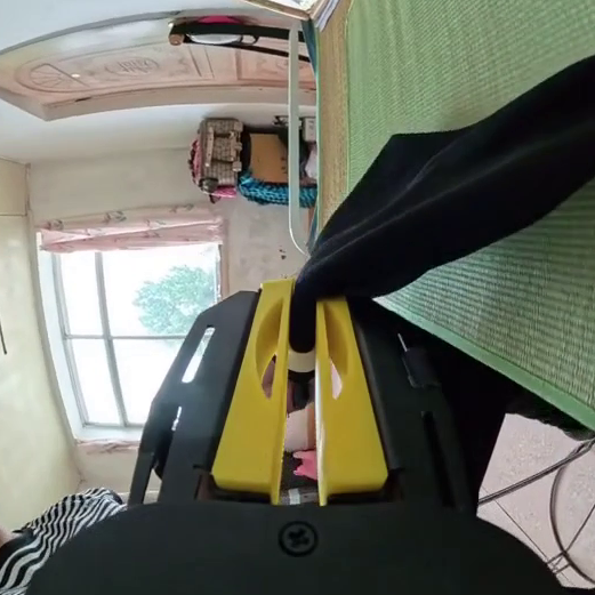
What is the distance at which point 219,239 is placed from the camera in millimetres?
2521

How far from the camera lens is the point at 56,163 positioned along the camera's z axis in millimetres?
2273

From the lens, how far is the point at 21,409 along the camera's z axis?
214.8 cm

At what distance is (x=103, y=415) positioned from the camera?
9.990 feet

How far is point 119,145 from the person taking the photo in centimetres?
215.6

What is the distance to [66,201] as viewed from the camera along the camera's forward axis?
2.367m

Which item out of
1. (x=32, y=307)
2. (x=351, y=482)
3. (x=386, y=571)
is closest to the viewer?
(x=386, y=571)

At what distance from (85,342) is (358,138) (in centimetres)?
332.9

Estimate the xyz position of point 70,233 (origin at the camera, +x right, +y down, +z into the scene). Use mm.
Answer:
(-2026, -561, 2399)

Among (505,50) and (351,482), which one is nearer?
(351,482)

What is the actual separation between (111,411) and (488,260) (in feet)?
12.419

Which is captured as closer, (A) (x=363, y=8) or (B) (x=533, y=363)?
(B) (x=533, y=363)

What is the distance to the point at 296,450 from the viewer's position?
304.9cm

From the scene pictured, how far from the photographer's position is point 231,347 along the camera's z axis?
88mm

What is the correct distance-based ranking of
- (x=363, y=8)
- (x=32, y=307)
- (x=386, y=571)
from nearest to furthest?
1. (x=386, y=571)
2. (x=363, y=8)
3. (x=32, y=307)

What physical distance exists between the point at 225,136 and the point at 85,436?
3.333 metres

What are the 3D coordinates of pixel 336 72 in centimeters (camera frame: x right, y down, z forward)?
(9.0, -52.4, 63.6)

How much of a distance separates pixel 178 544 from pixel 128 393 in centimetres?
355.4

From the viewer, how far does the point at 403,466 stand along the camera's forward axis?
0.061 m

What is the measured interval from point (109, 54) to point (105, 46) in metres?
0.084

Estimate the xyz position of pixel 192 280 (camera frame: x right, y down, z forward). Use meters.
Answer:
(-0.928, -0.150, 2.729)

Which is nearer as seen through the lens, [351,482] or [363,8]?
[351,482]

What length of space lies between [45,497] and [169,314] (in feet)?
7.550
